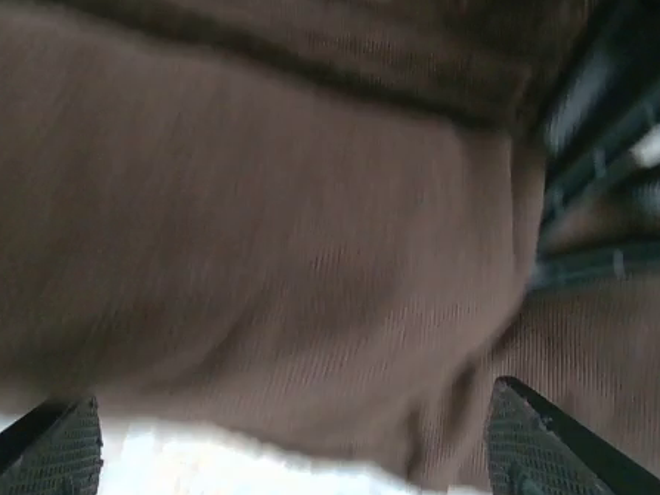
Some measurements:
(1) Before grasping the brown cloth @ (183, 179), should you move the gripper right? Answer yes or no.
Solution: no
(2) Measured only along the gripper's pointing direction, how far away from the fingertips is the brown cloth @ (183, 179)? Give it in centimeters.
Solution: About 4.4 cm.
